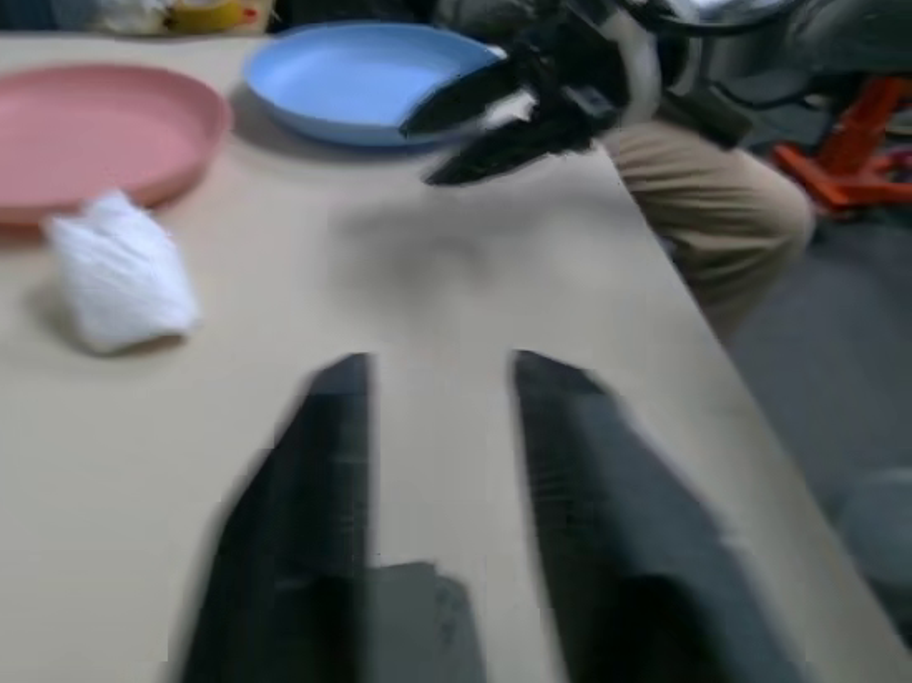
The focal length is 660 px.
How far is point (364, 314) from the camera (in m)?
0.288
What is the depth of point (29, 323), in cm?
28.1
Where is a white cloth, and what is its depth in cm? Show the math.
Location: (127, 286)
Opposite edges: (66, 293), (178, 252)
Span in the image = √((178 - 66)² + (293 - 252)²) = 119 px
Physical span ≈ 4.8 cm
Depth = focal length · physical span / span in the image = 660 · 4.8 / 119 = 26.6 cm
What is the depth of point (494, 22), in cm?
86.9
